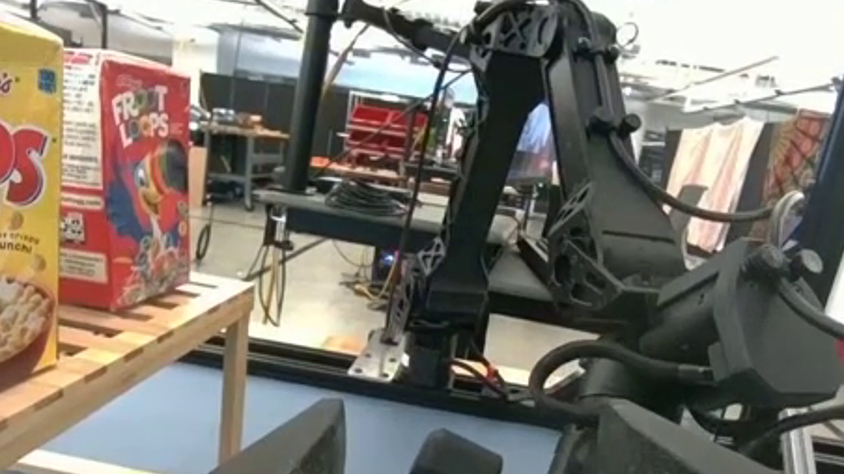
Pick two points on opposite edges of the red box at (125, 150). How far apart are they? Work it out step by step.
Physical size ≈ 12.0 cm
Edge pixels: (125, 55), (125, 306)
Apparent size = 306 - 55 = 251 px
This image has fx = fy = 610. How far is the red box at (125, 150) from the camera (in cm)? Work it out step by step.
Depth = focal length × physical size / apparent size = 610 × 12.0 / 251 = 29.2 cm
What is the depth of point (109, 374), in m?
0.248
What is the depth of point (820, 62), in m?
4.335
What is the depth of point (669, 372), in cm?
28.5
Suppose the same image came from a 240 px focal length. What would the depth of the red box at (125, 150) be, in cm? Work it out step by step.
Depth = focal length × physical size / apparent size = 240 × 12.0 / 251 = 11.5 cm
